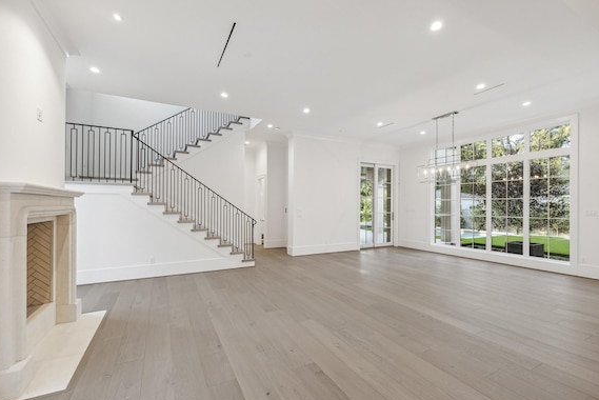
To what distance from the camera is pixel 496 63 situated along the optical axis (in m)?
3.68

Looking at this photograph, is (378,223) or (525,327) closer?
(525,327)

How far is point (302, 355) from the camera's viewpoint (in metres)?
2.26

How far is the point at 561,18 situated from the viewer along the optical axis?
2.81 metres

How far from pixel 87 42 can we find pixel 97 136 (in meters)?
4.11

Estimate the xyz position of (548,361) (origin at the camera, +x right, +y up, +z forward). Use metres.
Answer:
(2.21, -1.44, 2.28)

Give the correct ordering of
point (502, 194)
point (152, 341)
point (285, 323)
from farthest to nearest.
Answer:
point (502, 194) > point (285, 323) > point (152, 341)

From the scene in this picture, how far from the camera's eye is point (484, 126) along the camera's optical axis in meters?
6.55

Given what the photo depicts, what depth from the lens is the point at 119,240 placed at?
4397mm

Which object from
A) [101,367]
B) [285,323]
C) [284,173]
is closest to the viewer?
[101,367]

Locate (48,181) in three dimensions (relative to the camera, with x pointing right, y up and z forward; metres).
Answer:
(-2.74, 0.20, 2.60)

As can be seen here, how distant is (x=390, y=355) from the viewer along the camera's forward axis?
7.54ft

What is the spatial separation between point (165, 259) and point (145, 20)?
3.89 metres

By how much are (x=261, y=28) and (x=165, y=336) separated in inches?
141

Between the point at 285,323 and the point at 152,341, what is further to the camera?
the point at 285,323

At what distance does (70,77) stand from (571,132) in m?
9.56

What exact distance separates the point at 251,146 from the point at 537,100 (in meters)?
7.48

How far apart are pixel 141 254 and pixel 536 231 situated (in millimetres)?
8603

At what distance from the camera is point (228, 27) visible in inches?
114

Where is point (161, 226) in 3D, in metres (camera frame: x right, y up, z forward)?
(-2.74, -0.54, 4.77)

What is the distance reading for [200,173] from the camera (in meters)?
6.55

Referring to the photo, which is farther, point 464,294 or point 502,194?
point 502,194

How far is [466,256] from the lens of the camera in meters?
7.06
